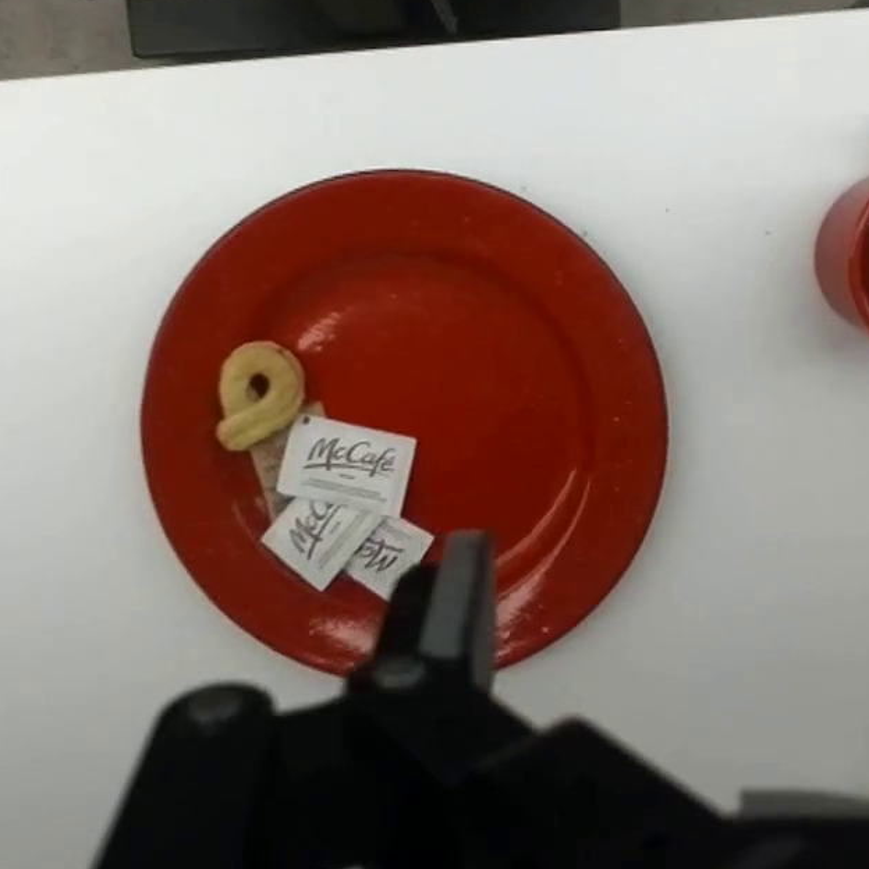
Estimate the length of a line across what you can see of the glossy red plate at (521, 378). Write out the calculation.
Physical size ~ 25.9 cm
Edges: (142, 435), (666, 404)
Size in pixels = sqrt((666 - 142)**2 + (435 - 404)**2) = 525 px
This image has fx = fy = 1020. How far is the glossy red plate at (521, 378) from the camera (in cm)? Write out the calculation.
Depth = focal length * physical size / size in pixels = 1020 * 25.9 / 525 = 50.3 cm
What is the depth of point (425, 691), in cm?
11.1
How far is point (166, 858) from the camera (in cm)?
8.6
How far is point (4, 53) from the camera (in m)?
1.409
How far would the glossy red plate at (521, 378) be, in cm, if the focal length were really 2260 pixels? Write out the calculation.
Depth = focal length * physical size / size in pixels = 2260 * 25.9 / 525 = 111.5 cm
